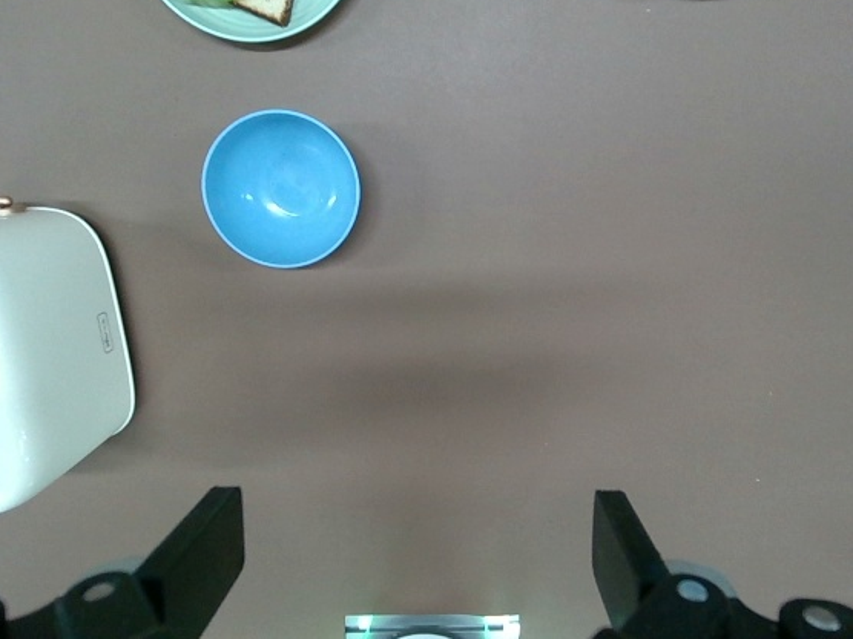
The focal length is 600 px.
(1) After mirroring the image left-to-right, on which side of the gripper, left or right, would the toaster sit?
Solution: right
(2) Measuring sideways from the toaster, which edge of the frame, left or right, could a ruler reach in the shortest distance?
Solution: left
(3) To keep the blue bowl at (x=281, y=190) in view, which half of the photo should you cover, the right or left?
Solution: right
